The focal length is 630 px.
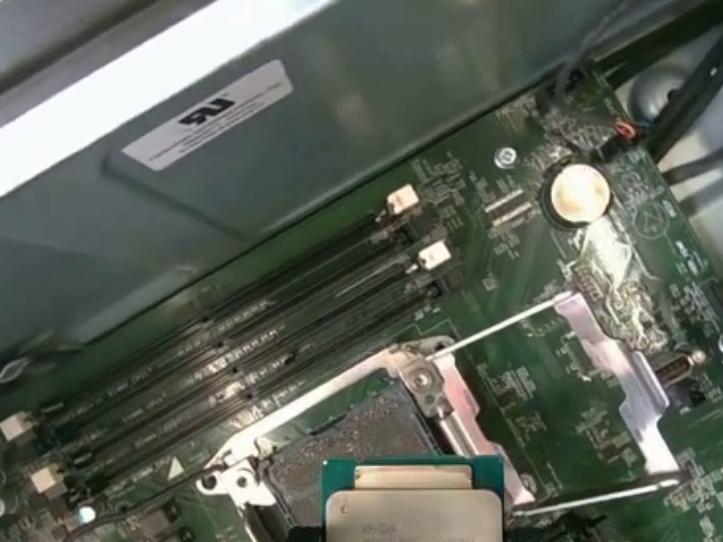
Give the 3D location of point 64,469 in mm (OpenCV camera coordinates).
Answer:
(-99, 67, 208)

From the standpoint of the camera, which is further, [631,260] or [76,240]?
[631,260]

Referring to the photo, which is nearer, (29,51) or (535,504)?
(29,51)

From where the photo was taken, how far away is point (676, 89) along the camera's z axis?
23.1 cm

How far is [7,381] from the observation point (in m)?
0.210

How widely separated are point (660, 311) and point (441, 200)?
0.280 feet

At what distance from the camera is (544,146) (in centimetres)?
22.0

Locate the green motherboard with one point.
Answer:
(539, 401)

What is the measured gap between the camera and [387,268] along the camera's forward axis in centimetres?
21.6

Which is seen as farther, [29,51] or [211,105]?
[211,105]

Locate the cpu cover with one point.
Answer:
[619, 360]

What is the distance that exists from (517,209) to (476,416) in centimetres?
7.2

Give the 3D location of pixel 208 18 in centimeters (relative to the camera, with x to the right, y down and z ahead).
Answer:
(-1.7, -2.8, 7.3)

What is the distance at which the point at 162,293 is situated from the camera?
216 mm

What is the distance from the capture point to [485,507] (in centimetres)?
14.8

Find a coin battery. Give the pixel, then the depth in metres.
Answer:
(574, 194), 0.213 metres

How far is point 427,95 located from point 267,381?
108 millimetres

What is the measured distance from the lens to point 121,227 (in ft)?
0.454

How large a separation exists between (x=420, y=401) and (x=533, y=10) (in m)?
0.125

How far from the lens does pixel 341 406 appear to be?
216 mm
